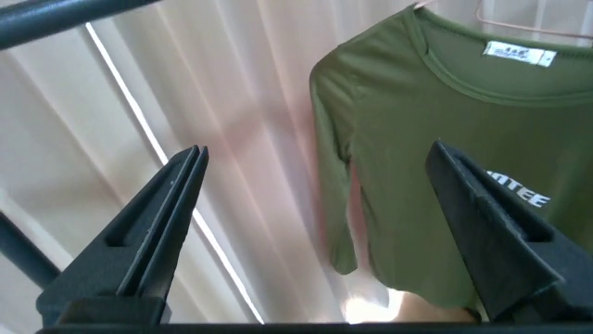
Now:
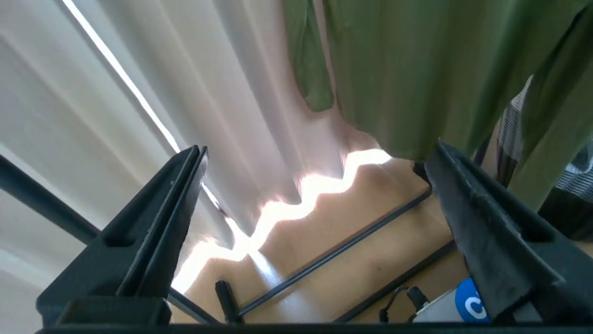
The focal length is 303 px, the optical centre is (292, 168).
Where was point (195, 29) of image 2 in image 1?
[269, 201]
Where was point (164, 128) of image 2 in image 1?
[234, 274]
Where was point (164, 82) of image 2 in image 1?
[240, 240]
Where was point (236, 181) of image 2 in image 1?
[285, 311]
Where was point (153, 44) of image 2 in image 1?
[236, 214]
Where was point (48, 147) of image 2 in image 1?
hidden
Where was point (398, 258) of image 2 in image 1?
out of view
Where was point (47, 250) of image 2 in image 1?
out of view
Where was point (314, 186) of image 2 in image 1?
[354, 312]
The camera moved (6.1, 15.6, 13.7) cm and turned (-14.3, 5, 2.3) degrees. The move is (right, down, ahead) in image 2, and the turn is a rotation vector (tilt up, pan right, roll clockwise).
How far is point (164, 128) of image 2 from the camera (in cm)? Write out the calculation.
Match in image 1: (234, 274)
Lens distortion: small
With the camera's turn undone = (234, 274) rotated by (14.3, -5, -2.3) degrees = (213, 198)
Disparity in y = 198 − 128 = 70 px
Pixels from centre = 198 − 168 = 30 px
Depth = (focal length × move down − pixels from centre × move ahead) / disparity = (303 × 15.6 − 30 × 13.7) / 70 = (4726.8 − 411) / 70 = 4315.8 / 70 = 61.7 cm
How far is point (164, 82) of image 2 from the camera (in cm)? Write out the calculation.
Match in image 1: (240, 240)
Lens distortion: small
With the camera's turn undone = (240, 240) rotated by (14.3, -5, -2.3) degrees = (215, 166)
Disparity in y = 166 − 82 = 84 px
Pixels from centre = 166 − 168 = -2 px
Depth = (focal length × move down − pixels from centre × move ahead) / disparity = (303 × 15.6 − (-2) × 13.7) / 84 = (4726.8 − (-27.4)) / 84 = 4754.2 / 84 = 56.6 cm
